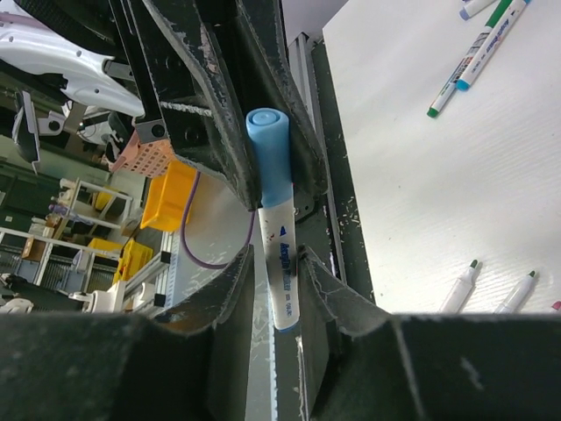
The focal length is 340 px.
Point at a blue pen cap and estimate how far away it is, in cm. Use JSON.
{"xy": [267, 124], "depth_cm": 9.4}
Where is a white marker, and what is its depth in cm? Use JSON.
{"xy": [521, 291], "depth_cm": 25.2}
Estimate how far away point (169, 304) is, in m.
0.755
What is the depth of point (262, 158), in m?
0.098
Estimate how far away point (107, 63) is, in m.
0.294
